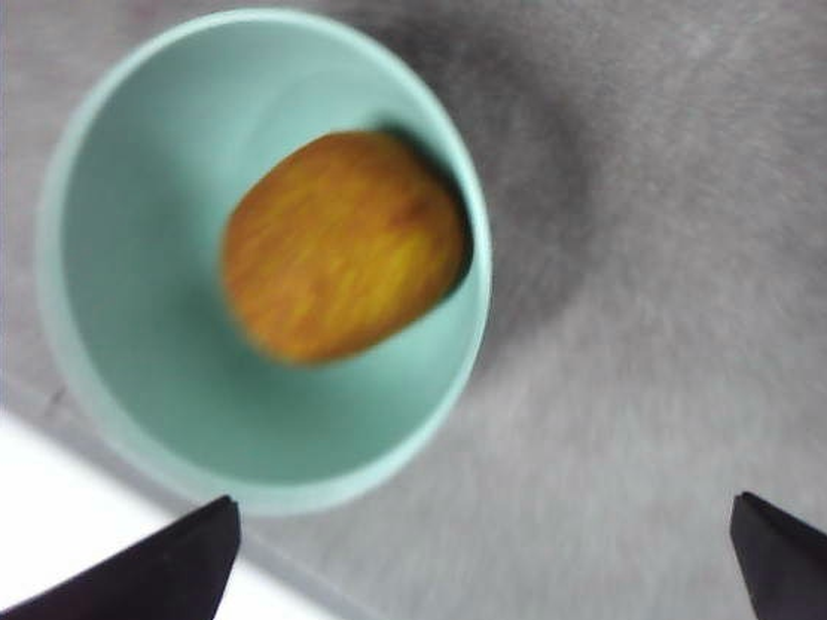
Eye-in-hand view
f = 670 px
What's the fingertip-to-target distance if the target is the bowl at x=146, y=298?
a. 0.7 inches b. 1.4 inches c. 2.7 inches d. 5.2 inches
d.
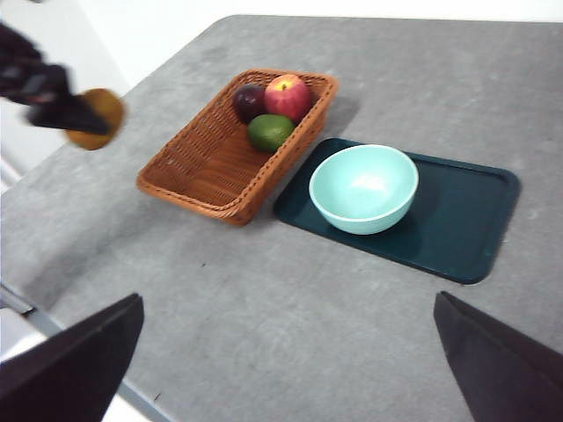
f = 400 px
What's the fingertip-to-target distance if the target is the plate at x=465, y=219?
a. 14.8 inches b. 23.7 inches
a.
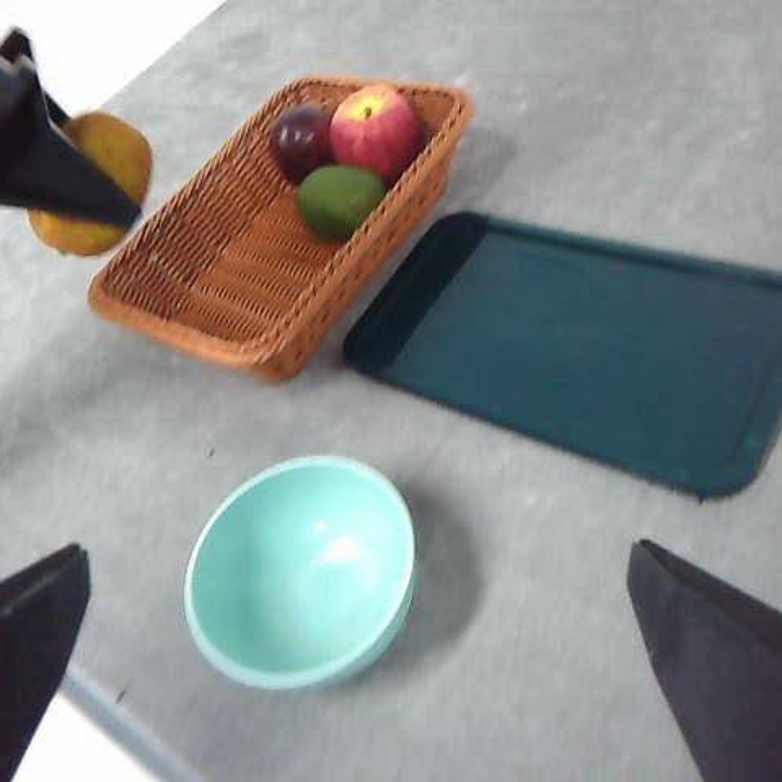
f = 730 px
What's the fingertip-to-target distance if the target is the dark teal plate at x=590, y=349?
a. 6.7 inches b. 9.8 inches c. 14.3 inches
c.
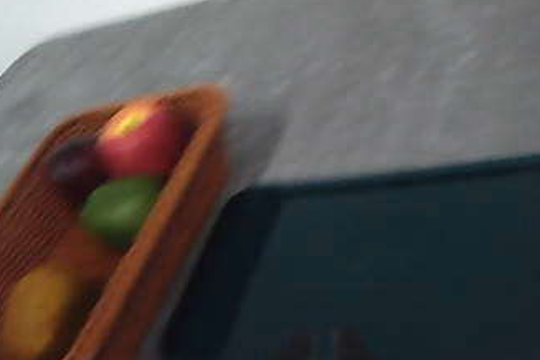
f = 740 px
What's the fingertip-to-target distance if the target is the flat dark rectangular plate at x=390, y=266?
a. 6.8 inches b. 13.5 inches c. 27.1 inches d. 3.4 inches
b.
